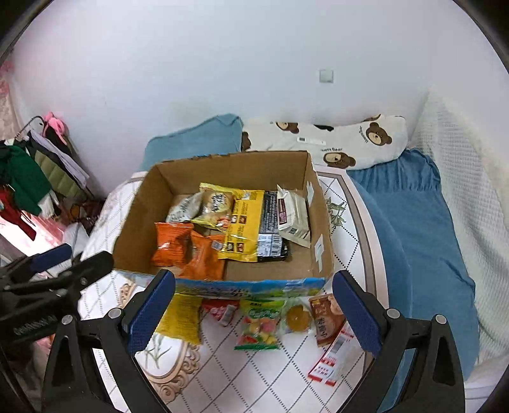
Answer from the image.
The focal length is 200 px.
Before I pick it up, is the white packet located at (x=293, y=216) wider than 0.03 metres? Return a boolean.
true
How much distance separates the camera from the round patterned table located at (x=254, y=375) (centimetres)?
approximately 23.4 centimetres
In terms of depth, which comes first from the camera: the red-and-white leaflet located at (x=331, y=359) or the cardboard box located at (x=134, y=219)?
the red-and-white leaflet
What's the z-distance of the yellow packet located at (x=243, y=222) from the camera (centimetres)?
approximately 34.5 centimetres
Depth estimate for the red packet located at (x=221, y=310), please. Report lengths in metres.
approximately 0.300 metres
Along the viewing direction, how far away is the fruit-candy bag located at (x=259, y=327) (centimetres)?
approximately 27.3 centimetres
